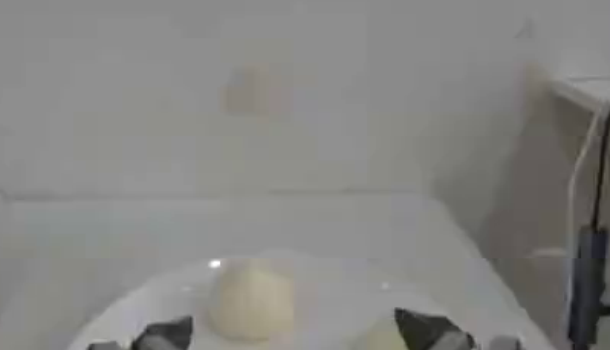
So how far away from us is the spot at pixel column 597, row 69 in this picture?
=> About 75.8 cm
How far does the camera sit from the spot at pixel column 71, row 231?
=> About 58.5 cm
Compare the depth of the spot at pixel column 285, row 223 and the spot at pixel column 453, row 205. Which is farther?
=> The spot at pixel column 453, row 205
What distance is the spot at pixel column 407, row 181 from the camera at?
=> About 77.3 cm
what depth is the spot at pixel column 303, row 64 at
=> About 68.7 cm
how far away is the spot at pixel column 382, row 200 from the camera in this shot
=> About 65.3 cm
